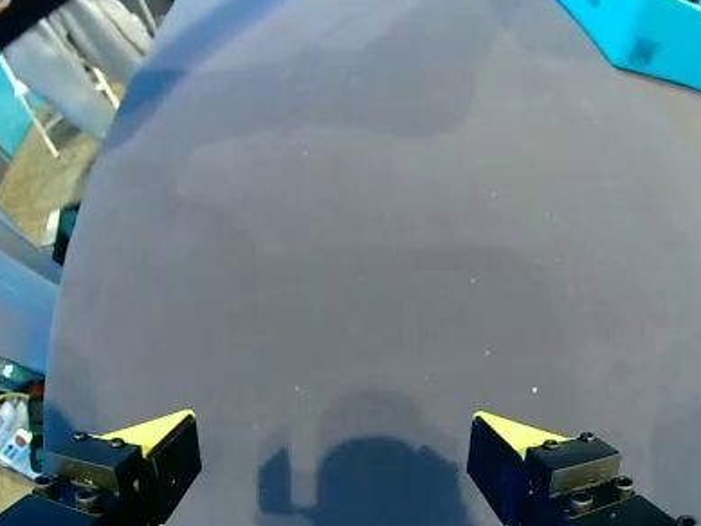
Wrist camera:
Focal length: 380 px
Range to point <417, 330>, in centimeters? About 24.9 cm from the camera.
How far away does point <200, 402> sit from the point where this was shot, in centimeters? Maybe 23.7 cm.
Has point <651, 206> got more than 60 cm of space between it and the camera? no
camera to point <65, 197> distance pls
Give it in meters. About 1.356 m.
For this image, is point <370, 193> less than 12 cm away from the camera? no
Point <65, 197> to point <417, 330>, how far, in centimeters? I'd say 177.2 cm.
